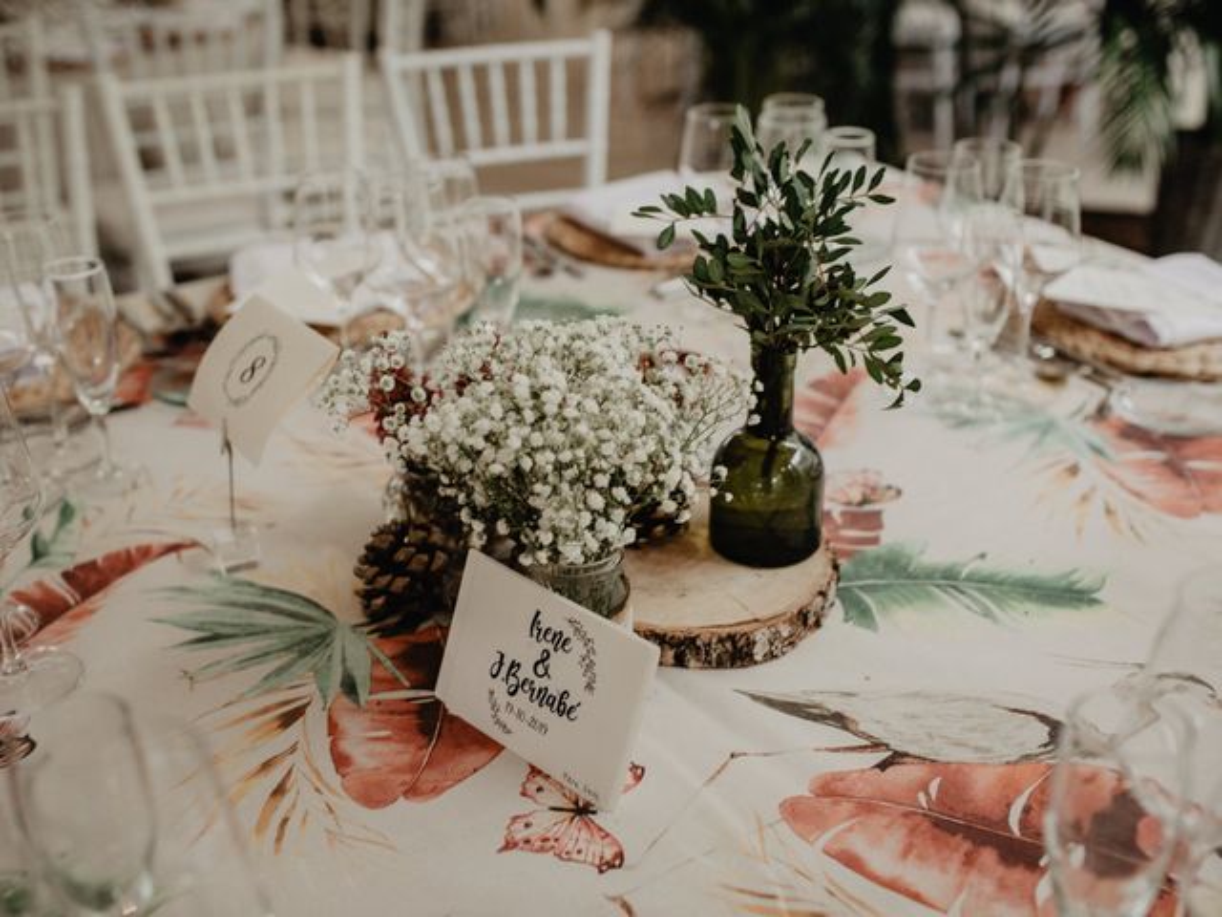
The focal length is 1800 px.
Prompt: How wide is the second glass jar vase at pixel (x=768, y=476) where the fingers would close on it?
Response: 0.08 m.

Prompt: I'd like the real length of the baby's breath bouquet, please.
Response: 0.25 m.

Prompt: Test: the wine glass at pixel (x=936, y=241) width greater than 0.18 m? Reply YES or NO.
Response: NO.

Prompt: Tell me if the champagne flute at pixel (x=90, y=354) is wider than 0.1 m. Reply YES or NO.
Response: NO.

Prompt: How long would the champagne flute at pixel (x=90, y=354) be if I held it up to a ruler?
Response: 0.20 m.

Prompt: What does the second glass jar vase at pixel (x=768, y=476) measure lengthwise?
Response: 0.16 m.

